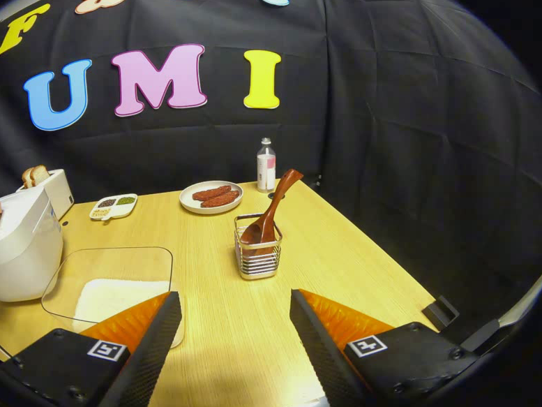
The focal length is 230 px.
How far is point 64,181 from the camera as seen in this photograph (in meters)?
0.539

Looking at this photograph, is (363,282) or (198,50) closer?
(363,282)

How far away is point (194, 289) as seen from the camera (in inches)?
14.15

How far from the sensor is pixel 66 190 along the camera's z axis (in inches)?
21.79

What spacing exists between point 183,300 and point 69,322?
0.760 feet

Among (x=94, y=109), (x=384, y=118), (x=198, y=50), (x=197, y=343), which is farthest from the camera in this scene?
(x=384, y=118)

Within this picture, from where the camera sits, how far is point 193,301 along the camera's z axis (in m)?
0.333

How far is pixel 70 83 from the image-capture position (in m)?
0.445

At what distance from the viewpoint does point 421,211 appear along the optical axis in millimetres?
742

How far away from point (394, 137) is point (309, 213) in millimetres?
544

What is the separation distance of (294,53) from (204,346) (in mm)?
1187

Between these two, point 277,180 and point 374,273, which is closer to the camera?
point 374,273

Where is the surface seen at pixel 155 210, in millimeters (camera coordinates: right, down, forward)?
(-352, 26, 621)

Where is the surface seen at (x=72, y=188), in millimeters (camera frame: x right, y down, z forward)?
(-795, -66, 643)

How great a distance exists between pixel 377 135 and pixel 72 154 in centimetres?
124.7

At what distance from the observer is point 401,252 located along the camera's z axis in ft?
2.732

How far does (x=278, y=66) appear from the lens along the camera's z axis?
815 mm

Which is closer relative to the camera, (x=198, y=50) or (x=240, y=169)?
(x=198, y=50)

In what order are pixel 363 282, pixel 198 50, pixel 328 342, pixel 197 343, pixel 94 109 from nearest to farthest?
pixel 328 342 < pixel 197 343 < pixel 363 282 < pixel 94 109 < pixel 198 50

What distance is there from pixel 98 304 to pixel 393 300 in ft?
1.764

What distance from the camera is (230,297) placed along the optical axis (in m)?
0.352

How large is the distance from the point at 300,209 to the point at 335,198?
0.514 metres

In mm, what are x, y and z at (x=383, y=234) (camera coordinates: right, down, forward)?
(507, 154, 904)
